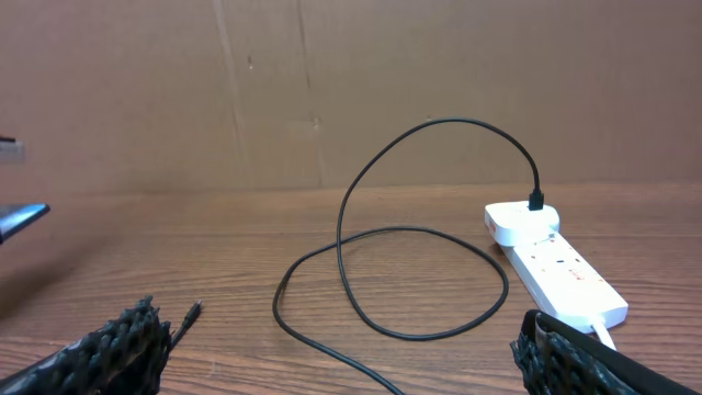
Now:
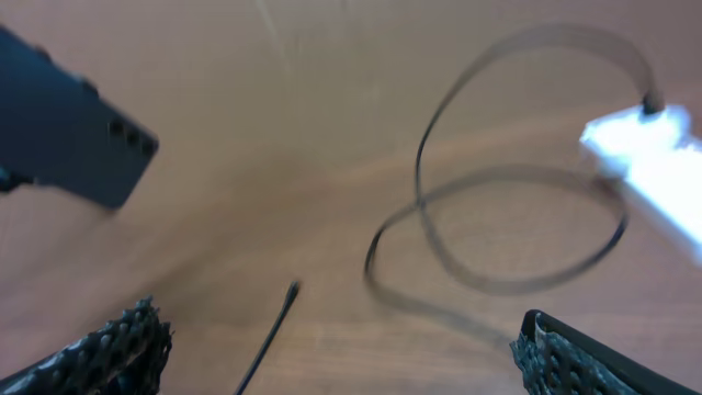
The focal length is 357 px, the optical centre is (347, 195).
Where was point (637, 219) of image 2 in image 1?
[517, 288]
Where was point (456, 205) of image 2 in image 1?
[371, 253]
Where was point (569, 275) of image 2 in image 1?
[457, 334]
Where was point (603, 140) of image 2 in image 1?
[498, 221]
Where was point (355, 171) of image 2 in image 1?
[281, 200]
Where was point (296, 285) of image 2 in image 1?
[198, 307]
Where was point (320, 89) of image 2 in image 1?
[263, 113]
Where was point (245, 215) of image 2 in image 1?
[153, 222]
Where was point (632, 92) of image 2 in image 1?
[522, 181]
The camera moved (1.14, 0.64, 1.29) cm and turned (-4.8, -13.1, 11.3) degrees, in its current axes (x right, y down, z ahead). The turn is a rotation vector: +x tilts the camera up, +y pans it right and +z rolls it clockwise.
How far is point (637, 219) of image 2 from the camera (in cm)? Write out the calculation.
Same point in image 1: (517, 288)
Lens distortion: small
Corrected for the turn = (517, 288) rotated by (4.8, 13.1, -11.3) degrees = (642, 220)
Disparity in x = 642 - 637 = 5 px, too small to triangulate
Depth ≈ 30.7 cm
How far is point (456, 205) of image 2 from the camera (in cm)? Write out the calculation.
Same point in image 1: (371, 253)
Lens distortion: small
Corrected for the turn = (371, 253) rotated by (4.8, 13.1, -11.3) degrees = (463, 210)
Disparity in x = 463 - 456 = 7 px, too small to triangulate
Depth ≈ 42.5 cm
